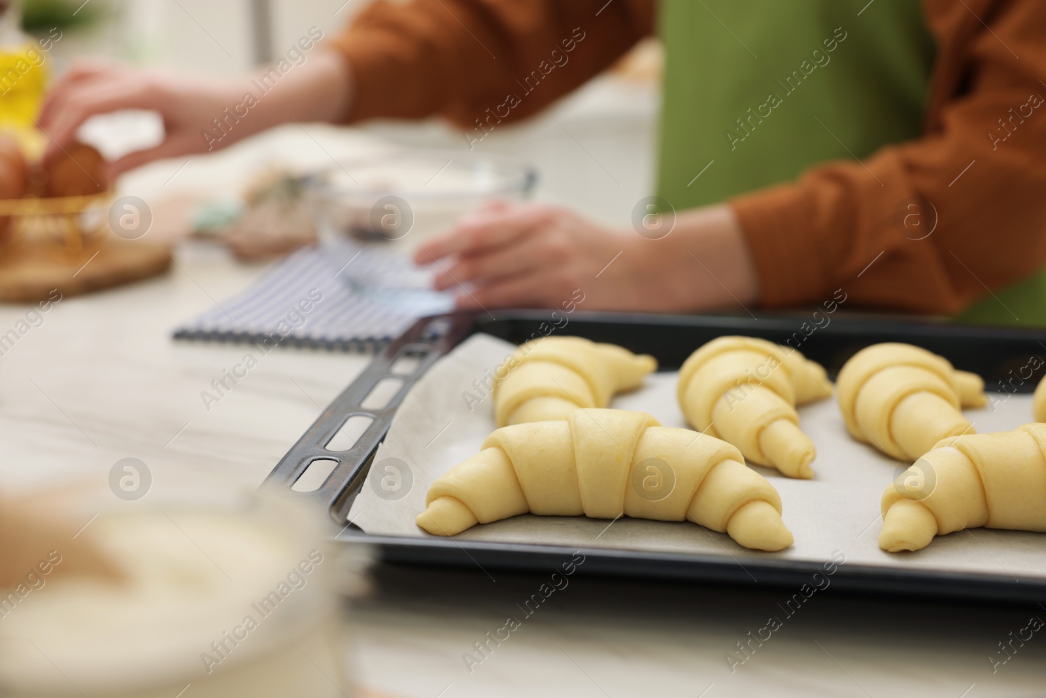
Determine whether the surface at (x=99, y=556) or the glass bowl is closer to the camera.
The surface at (x=99, y=556)

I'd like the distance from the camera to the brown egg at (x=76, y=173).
32.4 inches

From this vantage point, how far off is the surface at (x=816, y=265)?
30.2 inches

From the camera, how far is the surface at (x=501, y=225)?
29.9 inches

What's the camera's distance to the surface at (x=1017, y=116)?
29.1 inches

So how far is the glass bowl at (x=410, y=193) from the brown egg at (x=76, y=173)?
8.4 inches

